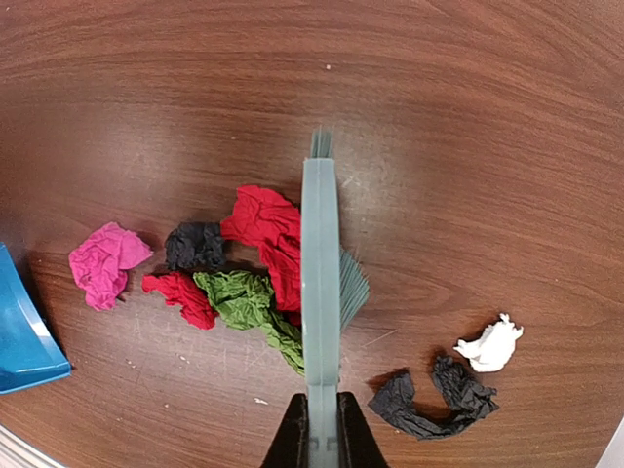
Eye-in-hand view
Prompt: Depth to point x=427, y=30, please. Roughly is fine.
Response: The depth is 18 cm.

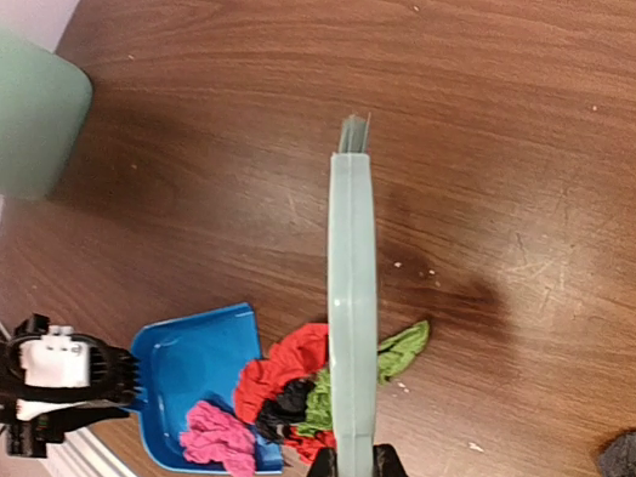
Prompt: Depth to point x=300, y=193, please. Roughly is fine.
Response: The depth is 29 cm.

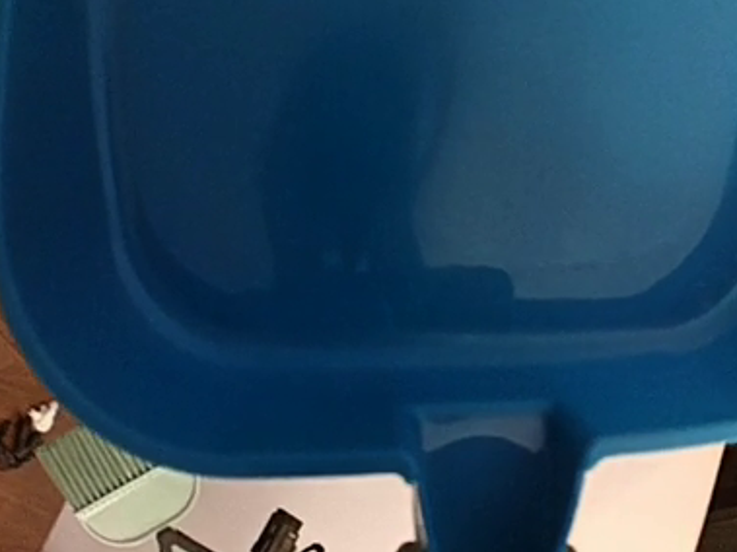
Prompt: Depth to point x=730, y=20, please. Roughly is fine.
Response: The depth is 8 cm.

